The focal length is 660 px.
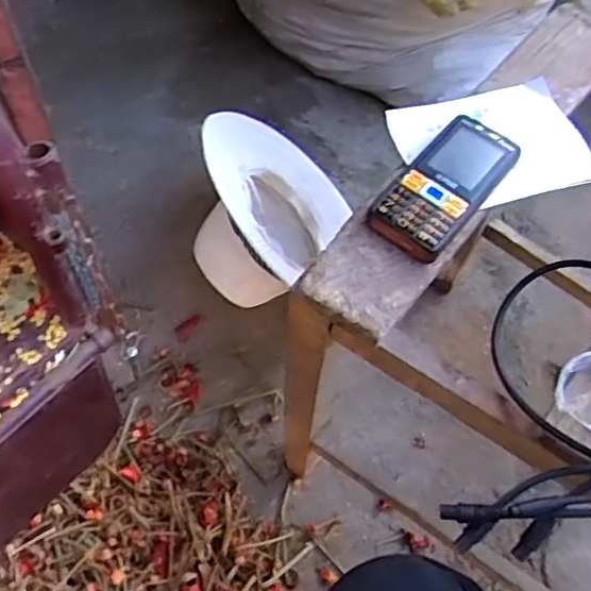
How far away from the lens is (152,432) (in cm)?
82.3

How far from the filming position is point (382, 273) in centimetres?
45.1

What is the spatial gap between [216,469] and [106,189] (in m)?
0.490

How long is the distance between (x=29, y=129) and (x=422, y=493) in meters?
0.599

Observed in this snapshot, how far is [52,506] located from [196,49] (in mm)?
786

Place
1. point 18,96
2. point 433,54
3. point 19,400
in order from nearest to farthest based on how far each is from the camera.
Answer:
point 19,400
point 18,96
point 433,54

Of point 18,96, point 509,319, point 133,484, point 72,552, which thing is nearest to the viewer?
point 18,96

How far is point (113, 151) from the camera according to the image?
3.528ft

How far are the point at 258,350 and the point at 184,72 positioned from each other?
0.546 metres

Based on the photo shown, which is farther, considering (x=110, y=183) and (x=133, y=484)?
(x=110, y=183)

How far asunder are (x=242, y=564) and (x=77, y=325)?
39.2 cm

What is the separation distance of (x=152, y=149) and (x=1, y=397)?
69.8 cm

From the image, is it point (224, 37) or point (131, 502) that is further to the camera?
point (224, 37)

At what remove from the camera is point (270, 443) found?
2.686 feet

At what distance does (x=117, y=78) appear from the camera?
112.5 centimetres

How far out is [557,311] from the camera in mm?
880

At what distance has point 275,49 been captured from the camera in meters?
1.149

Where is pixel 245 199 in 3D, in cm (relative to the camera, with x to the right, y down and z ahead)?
(-6.3, -11.9, 80.5)

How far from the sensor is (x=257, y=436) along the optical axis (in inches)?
32.55

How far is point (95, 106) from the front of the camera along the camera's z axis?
110.4 cm

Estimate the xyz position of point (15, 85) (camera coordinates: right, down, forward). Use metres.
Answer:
(-0.222, -0.166, 0.506)

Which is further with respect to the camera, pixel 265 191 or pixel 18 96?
pixel 265 191

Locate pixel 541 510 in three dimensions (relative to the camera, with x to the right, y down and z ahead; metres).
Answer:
(0.136, 0.119, 0.372)
